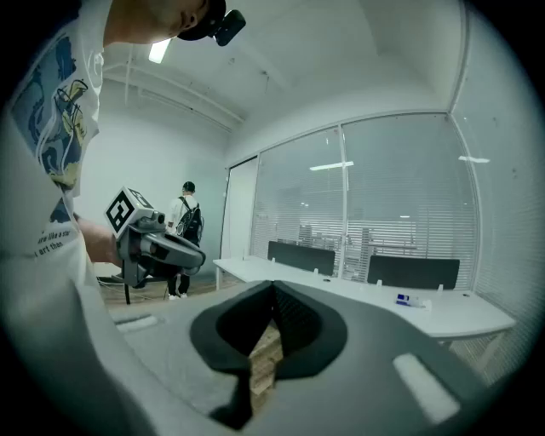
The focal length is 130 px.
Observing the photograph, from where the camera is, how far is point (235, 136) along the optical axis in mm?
2693

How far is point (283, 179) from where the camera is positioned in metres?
1.595

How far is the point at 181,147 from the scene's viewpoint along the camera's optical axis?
2050 millimetres

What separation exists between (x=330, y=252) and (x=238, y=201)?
5.518 ft

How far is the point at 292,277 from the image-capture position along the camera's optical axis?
104.0cm

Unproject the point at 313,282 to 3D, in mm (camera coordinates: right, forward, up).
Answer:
(330, 942, -524)

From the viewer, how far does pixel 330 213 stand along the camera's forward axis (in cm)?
117.5

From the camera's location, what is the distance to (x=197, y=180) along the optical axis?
2.244 metres

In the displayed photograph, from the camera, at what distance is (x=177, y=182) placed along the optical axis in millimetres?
1995

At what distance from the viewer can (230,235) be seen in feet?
7.157

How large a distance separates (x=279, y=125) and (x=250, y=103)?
50.26 inches

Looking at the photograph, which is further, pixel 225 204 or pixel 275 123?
pixel 225 204

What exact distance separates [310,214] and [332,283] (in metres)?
0.698

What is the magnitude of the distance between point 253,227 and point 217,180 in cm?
146.9

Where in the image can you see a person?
(186, 225)

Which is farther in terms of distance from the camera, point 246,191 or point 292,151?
point 246,191

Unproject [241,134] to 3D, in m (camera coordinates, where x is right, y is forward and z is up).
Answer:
(-0.691, 2.536, 1.823)

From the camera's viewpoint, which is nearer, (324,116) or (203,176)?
(324,116)
